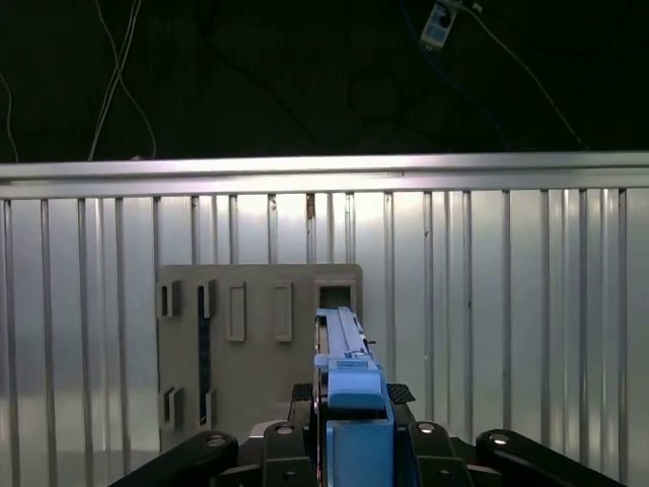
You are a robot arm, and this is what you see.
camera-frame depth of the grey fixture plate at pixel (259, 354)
408 millimetres
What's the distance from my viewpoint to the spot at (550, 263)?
412 millimetres
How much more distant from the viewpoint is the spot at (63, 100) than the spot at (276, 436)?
1157 millimetres
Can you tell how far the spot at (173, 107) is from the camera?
1257 millimetres
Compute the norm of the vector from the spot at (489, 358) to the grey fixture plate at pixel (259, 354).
237 millimetres
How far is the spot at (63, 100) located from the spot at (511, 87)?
1406 millimetres
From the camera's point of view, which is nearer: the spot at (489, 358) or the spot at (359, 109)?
the spot at (489, 358)
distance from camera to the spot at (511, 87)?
1231 millimetres
